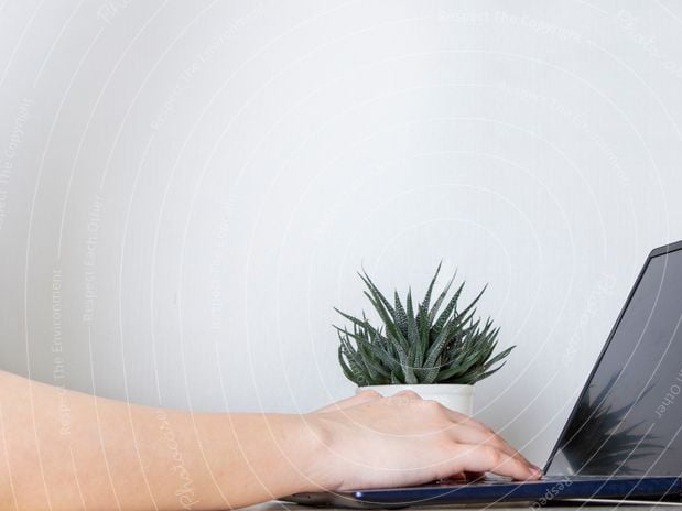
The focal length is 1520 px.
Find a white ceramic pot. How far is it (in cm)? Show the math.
Position in the image: (435, 393)
Endpoints: (358, 388), (474, 400)
Apparent span = sqrt((474 - 358)^2 + (400 - 388)^2) = 117 px
Actual span ≈ 9.3 cm
Depth = focal length * actual span / apparent span = 1520 * 9.3 / 117 = 120.8 cm
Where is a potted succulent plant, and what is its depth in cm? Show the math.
Position in the image: (420, 346)
Endpoints: (338, 335), (510, 352)
Apparent span = sqrt((510 - 338)^2 + (352 - 335)^2) = 173 px
Actual span ≈ 14.2 cm
Depth = focal length * actual span / apparent span = 1520 * 14.2 / 173 = 124.8 cm
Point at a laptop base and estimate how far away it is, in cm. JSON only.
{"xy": [508, 492], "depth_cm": 89.3}
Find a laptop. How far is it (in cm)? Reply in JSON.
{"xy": [666, 371], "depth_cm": 106.1}
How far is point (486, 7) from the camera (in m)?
1.454
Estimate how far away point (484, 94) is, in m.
1.452
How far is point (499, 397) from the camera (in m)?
1.427
